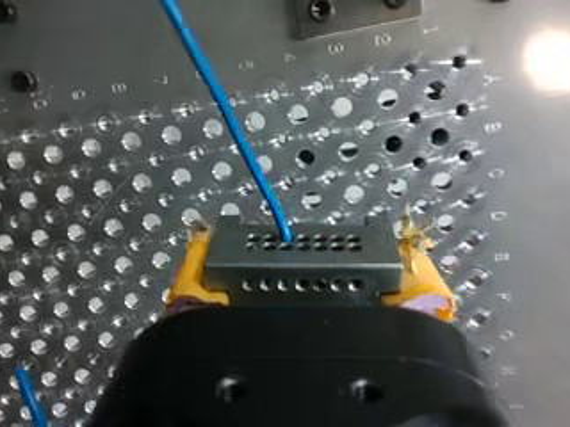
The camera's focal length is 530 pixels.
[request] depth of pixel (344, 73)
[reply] approx. 23.3 cm
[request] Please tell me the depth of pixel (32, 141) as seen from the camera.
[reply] approx. 26.3 cm
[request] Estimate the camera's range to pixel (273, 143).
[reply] approx. 24.7 cm
